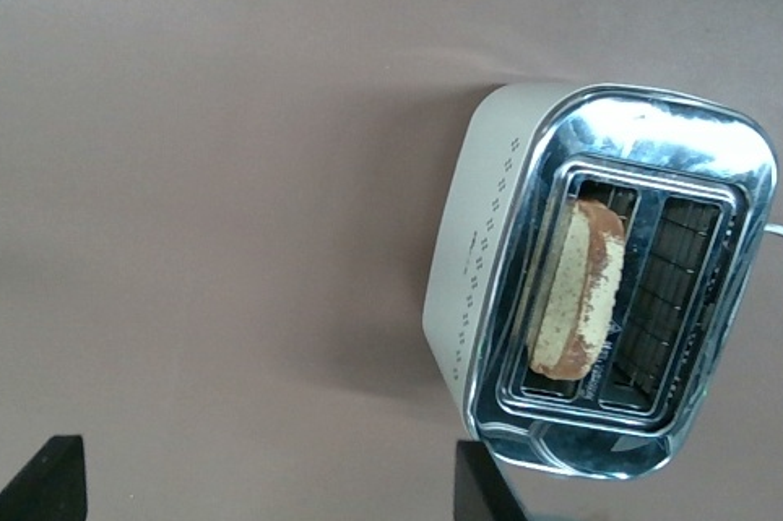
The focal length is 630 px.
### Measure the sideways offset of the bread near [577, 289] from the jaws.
15.3 cm to the right

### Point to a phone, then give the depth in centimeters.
Not in the image

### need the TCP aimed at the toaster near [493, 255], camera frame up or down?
Up

